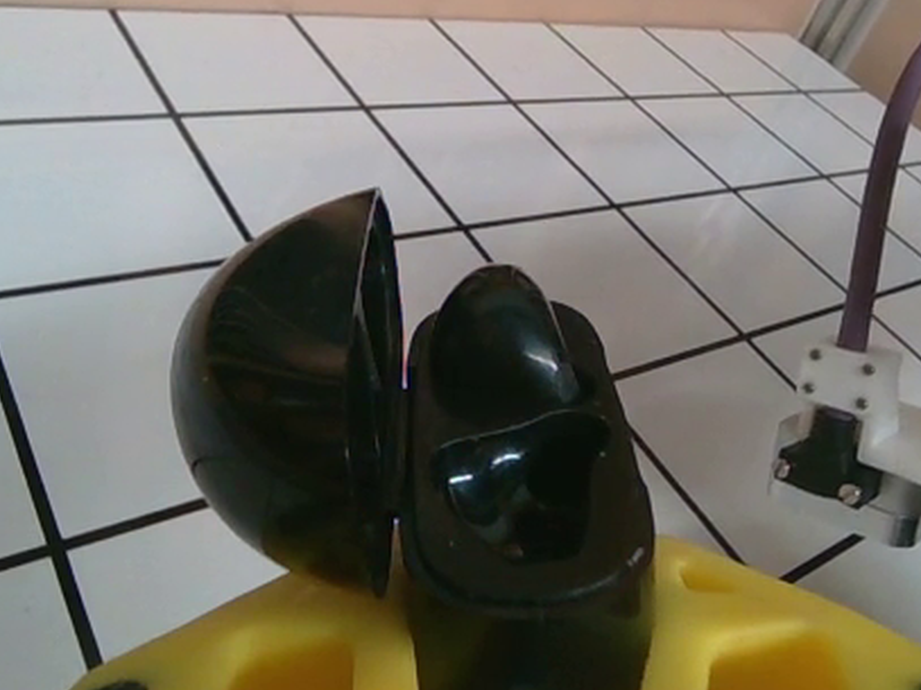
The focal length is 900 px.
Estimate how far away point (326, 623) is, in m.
0.069
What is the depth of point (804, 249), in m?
0.507
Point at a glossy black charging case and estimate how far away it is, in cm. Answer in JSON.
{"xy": [489, 449], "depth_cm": 7.6}
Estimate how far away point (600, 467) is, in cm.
7.6
